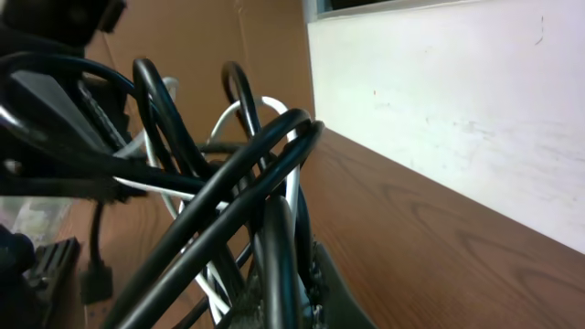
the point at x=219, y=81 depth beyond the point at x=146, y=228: 33 centimeters
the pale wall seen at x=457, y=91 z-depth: 55 centimeters
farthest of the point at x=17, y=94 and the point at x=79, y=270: The point at x=79, y=270
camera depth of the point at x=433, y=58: 58 centimeters
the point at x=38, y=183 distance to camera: 15 centimeters
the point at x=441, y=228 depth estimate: 52 centimeters
